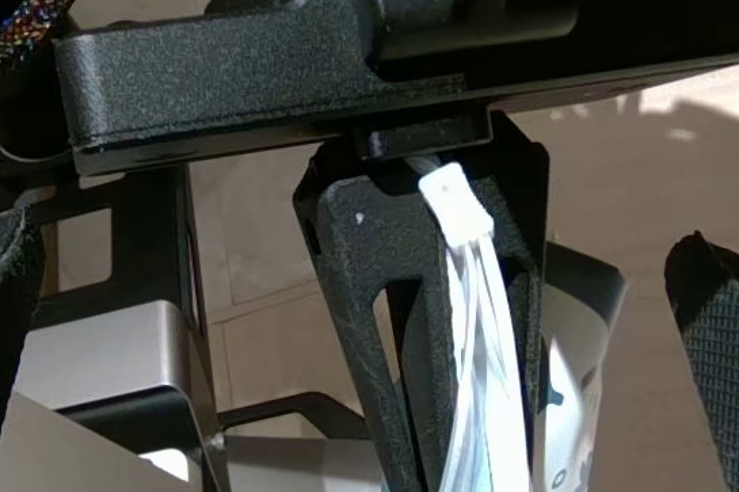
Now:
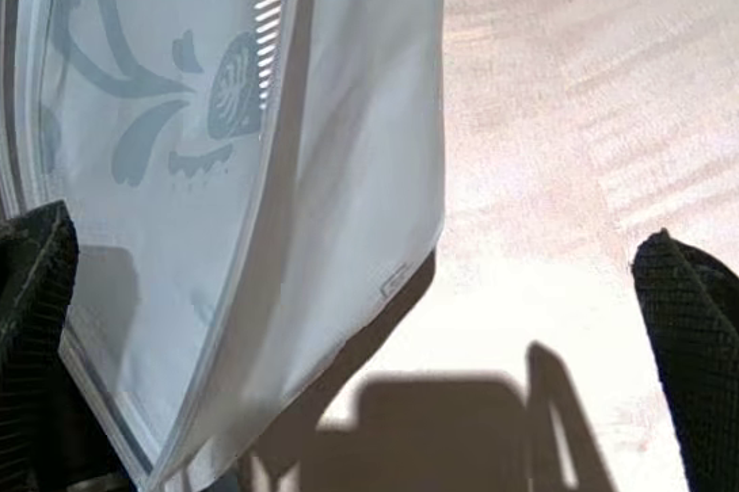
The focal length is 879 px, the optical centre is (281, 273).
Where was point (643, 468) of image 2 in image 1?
out of view
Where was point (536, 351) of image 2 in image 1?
out of view
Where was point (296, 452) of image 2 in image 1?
out of view
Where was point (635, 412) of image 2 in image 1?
out of view
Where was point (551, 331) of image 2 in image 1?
out of view
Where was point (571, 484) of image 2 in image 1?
out of view
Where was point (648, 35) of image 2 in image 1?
out of view
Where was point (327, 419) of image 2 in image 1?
out of view
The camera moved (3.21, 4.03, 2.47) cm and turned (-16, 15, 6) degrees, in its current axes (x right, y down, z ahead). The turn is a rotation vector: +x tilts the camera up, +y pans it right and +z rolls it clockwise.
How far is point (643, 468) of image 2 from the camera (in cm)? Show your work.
In image 1: out of view, so can't triangulate
Depth ≈ 24.5 cm
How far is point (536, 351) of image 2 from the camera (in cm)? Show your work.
In image 1: out of view, so can't triangulate
Depth ≈ 25.5 cm
